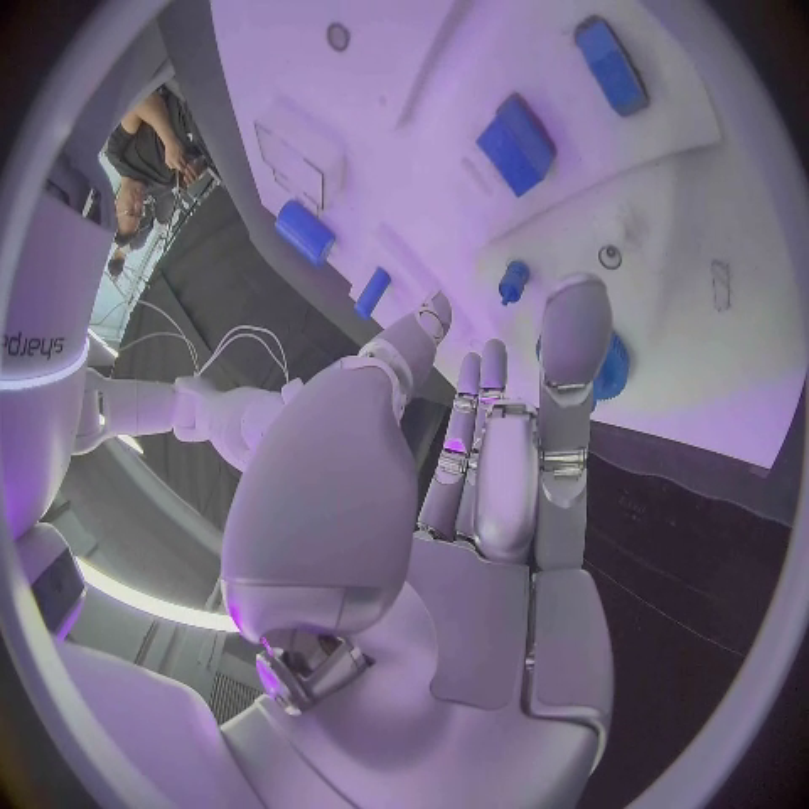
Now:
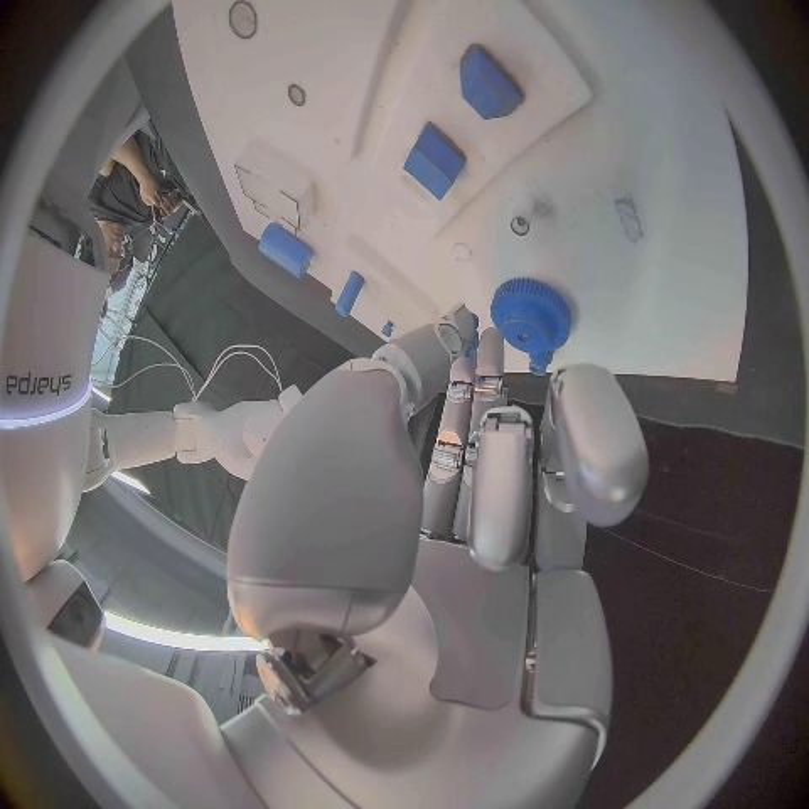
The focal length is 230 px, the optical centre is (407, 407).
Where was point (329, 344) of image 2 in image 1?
[345, 340]
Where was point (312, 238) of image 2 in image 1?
[336, 222]
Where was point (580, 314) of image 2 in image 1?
[639, 369]
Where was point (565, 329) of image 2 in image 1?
[620, 381]
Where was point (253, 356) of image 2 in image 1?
[261, 340]
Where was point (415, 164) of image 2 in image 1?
[493, 143]
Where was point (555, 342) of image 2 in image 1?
[607, 393]
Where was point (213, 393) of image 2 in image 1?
[220, 369]
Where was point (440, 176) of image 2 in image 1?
[527, 165]
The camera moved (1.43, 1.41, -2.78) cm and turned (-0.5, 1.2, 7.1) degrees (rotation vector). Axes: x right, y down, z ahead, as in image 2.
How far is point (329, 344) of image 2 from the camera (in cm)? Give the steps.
Same point in image 1: (345, 340)
Lens distortion: too large to triangulate
Depth: about 121.9 cm
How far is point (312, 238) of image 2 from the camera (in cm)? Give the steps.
Same point in image 1: (336, 222)
Lens distortion: too large to triangulate
Depth: about 21.6 cm
